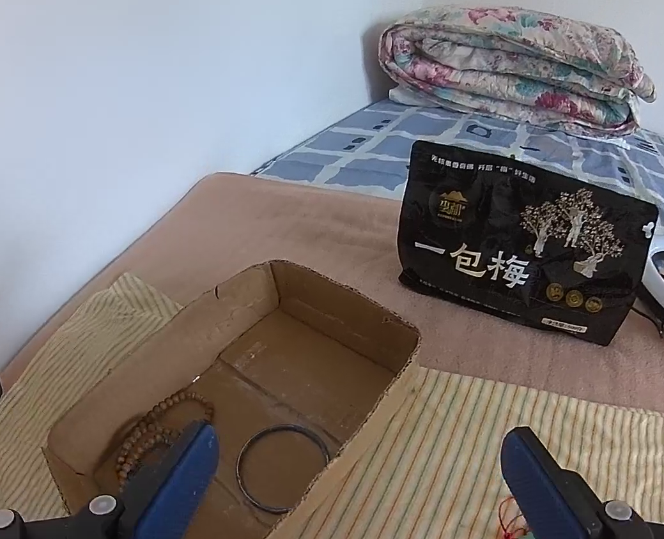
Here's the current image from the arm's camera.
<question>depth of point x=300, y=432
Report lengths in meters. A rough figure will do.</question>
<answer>approx. 0.27 metres</answer>
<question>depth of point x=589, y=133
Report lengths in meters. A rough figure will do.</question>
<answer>approx. 0.83 metres</answer>
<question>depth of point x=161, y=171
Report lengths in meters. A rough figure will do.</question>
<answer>approx. 0.56 metres</answer>
